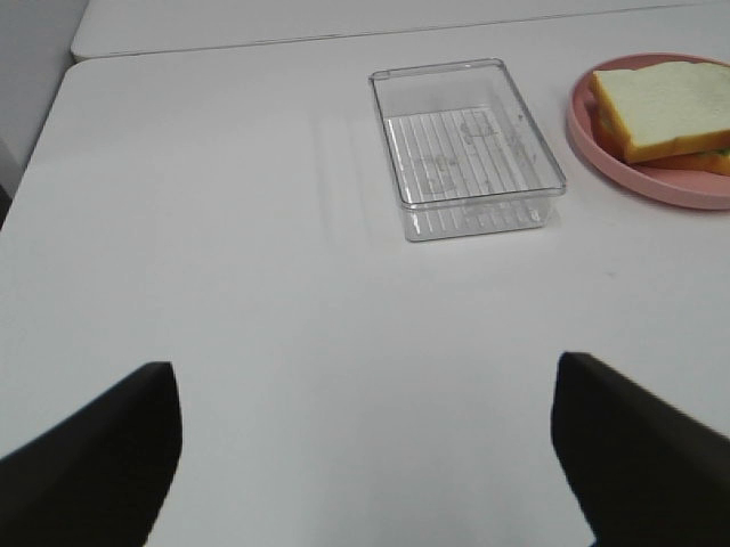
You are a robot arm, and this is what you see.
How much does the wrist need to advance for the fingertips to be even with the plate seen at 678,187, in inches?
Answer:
around 13.8 in
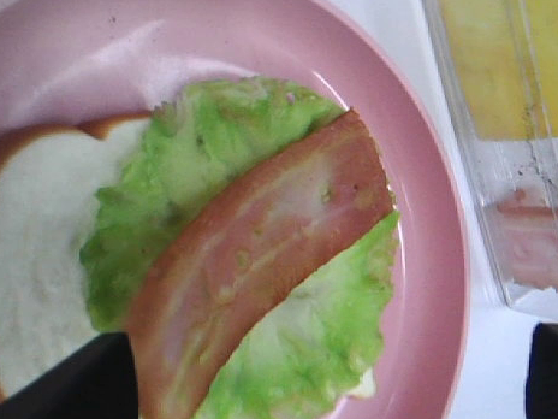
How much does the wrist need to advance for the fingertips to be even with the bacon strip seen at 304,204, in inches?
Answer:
around 3.2 in
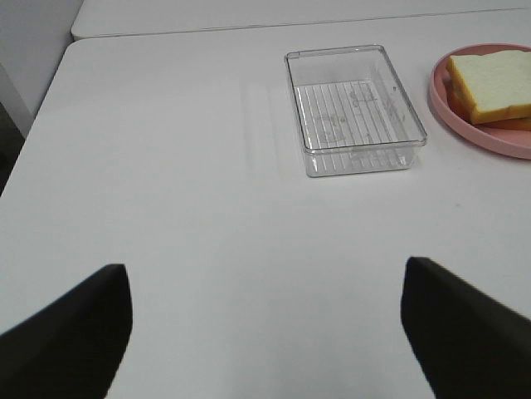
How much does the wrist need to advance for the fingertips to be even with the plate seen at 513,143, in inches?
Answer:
around 13.4 in
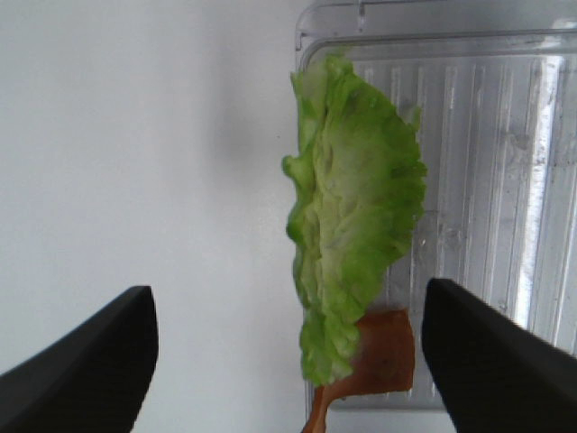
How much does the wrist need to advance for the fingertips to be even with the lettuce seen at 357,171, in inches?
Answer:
around 3.0 in
